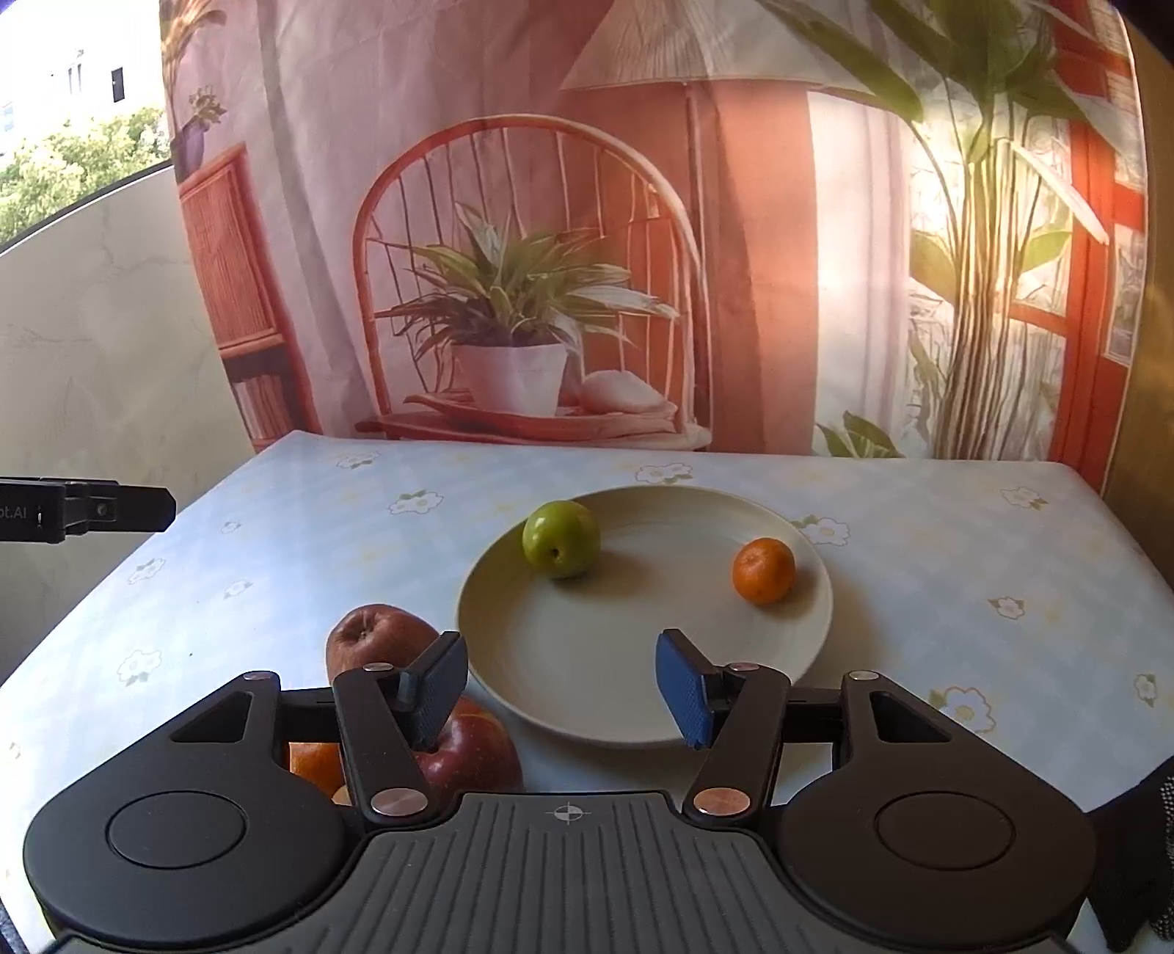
Quick check: width of the green apple at (560, 539), in meters? No need to be exact.
0.05
How much distance lies between the small orange at (763, 571) and the green apple at (560, 539), point to point, in meters? No need to be exact.
0.11
Could you figure out which of the small orange at (763, 571) and the tabletop at (954, 529) is farther away?
tabletop
